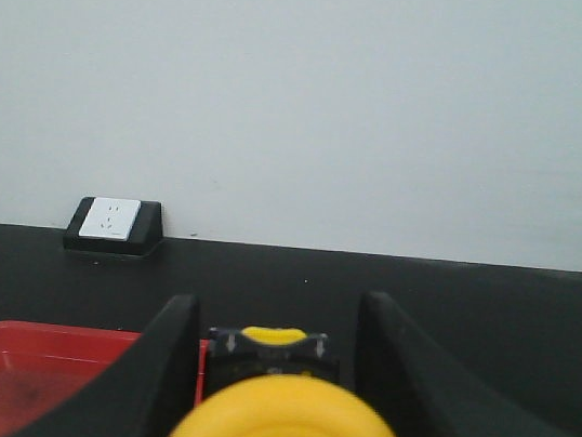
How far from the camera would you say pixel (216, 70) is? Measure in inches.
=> 33.8 inches from the camera.
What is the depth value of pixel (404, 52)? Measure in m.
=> Maybe 0.806 meters.
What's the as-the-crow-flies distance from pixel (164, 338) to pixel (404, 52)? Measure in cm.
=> I'd say 78.4 centimeters.
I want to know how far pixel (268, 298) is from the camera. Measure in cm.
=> I'd estimate 77.7 centimeters.
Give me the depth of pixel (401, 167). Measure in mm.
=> Somewhere near 881 millimeters.
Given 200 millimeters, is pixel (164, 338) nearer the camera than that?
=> yep
